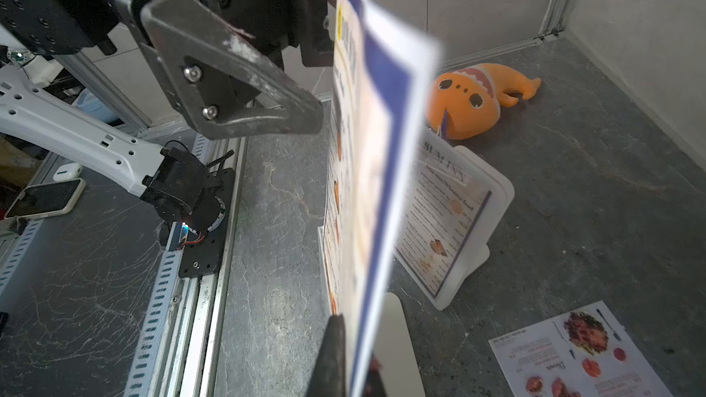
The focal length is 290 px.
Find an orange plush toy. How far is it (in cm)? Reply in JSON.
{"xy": [469, 94], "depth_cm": 44.6}
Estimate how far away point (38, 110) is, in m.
0.341
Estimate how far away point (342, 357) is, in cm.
7.3
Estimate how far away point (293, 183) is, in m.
0.539
